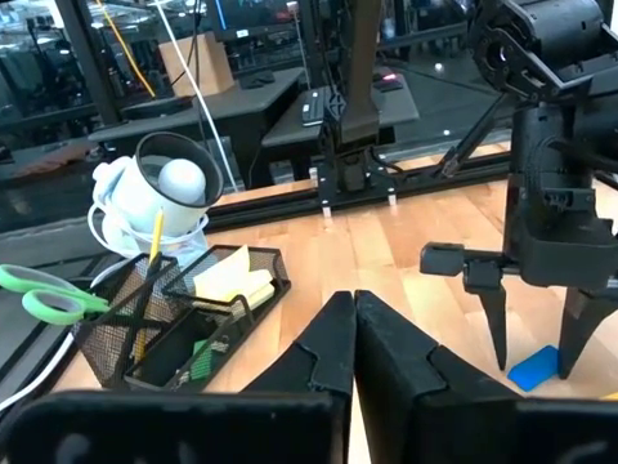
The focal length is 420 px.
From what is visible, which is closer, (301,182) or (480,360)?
(480,360)

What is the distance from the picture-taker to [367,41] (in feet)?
1.719

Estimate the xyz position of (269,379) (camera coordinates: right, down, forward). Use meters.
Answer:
(-0.006, 0.022, 0.061)

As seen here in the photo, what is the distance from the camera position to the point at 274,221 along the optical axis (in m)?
0.698

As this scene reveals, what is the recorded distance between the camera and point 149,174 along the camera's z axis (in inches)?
20.66

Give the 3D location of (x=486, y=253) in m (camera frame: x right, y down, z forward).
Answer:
(0.140, 0.017, 0.328)

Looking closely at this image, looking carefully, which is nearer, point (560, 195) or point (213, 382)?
point (560, 195)

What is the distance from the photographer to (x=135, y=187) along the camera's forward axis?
18.91 inches

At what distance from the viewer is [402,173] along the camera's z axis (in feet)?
2.339

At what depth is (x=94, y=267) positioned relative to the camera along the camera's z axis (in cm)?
255.9

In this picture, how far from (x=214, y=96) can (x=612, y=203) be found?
0.979 metres

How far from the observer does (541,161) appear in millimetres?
277

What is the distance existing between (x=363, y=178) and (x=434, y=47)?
2.908m

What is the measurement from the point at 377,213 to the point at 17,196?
3502mm

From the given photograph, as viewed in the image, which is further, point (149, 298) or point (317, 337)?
point (149, 298)

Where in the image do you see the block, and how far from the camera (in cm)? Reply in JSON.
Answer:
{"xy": [534, 367], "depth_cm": 32.9}

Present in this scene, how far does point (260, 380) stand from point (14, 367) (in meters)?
2.271

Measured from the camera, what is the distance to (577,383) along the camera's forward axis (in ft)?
1.027

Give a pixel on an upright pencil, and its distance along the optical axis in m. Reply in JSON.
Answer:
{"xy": [156, 232], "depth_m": 0.437}
